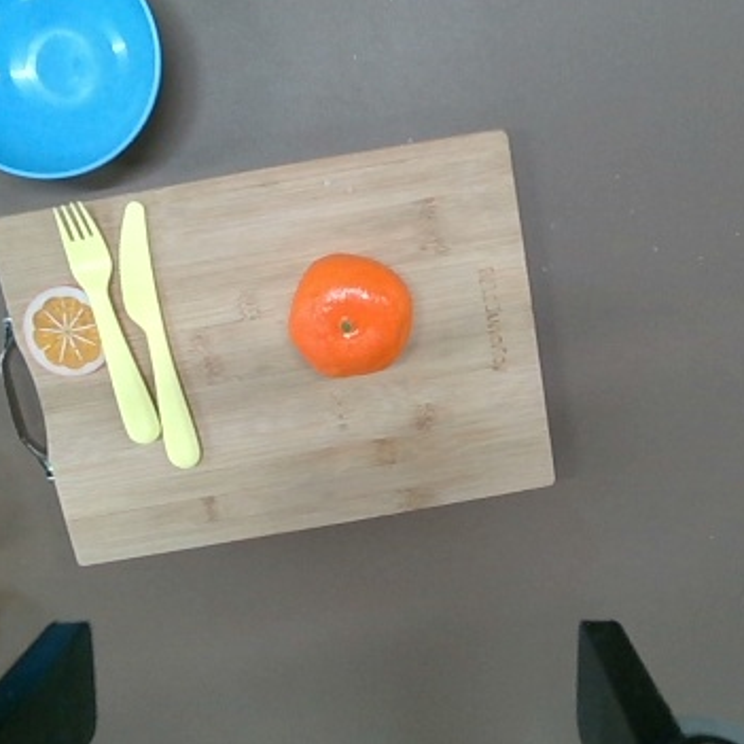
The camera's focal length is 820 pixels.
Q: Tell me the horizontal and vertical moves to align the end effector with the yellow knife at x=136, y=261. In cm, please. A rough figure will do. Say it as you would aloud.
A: Left by fifteen centimetres, up by seven centimetres
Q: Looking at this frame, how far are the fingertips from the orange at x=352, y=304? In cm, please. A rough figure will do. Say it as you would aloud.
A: Thirty-two centimetres
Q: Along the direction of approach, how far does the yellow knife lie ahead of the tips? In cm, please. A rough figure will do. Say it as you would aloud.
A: Thirty-five centimetres
